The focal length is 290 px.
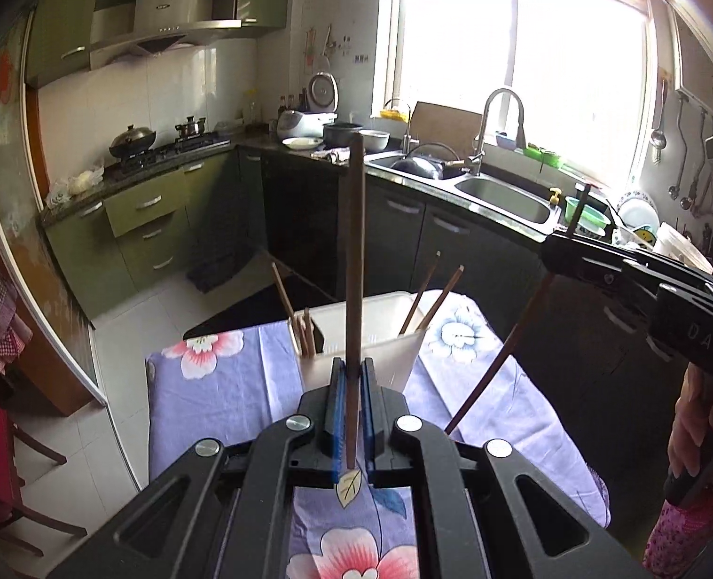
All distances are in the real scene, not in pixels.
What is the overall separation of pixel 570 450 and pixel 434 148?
1300mm

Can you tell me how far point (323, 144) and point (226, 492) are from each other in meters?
1.493

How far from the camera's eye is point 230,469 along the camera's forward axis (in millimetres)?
60

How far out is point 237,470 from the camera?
0.060m

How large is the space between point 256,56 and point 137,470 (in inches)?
109.80

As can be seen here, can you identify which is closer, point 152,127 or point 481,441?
point 481,441

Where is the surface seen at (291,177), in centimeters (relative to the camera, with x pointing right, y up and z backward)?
(-31.5, 54.8, -132.0)

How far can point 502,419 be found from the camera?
373 millimetres

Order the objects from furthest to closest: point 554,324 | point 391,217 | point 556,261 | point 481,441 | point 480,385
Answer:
1. point 391,217
2. point 554,324
3. point 481,441
4. point 480,385
5. point 556,261

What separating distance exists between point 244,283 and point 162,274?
57.4 cm

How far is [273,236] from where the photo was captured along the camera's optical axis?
1.716 metres

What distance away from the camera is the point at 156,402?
1.162ft

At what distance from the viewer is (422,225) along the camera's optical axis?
94.2 centimetres

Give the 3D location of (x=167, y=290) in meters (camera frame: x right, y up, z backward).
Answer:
(-1.250, 0.002, -1.625)

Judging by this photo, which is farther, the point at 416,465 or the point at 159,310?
the point at 159,310

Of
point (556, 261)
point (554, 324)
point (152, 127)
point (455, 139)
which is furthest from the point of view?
point (152, 127)

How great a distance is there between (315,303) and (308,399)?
150.1 centimetres

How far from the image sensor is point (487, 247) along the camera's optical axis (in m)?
0.808

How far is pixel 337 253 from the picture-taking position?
1.347 m

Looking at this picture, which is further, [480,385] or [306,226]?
[306,226]

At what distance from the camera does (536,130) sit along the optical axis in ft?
3.378

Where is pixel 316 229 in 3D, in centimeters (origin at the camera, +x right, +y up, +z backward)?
(-19.6, 29.3, -138.5)

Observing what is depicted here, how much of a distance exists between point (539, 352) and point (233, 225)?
1.873 metres
